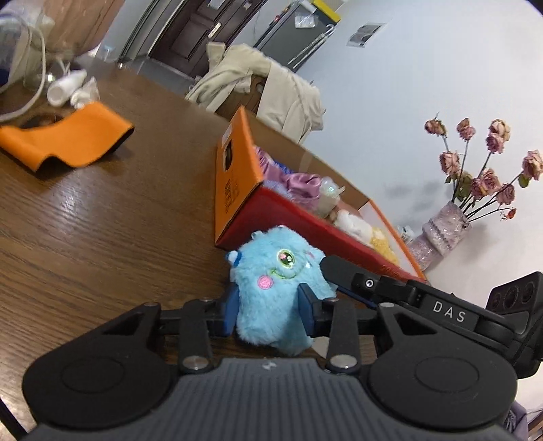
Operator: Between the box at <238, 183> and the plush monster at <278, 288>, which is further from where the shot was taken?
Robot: the box
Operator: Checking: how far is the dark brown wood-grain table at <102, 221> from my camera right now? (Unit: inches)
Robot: That's 5.9 in.
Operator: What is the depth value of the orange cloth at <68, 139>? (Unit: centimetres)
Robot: It's 15.8 cm away.
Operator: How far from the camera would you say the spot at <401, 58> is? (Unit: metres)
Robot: I'd estimate 1.212 m.
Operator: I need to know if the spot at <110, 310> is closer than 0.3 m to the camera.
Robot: Yes.
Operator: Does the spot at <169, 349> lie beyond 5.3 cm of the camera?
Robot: Yes.
